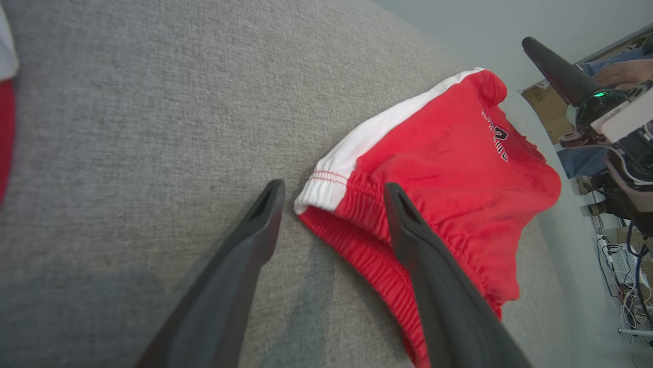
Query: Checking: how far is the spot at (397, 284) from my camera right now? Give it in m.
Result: Looks like 0.111 m.
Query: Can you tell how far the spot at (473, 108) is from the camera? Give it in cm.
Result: That's 23.5 cm.
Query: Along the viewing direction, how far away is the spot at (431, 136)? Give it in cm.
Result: It's about 17.6 cm away.
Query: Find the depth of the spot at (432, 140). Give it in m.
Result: 0.175 m or so.
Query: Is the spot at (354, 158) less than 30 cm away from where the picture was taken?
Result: yes
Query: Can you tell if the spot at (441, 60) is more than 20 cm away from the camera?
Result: yes
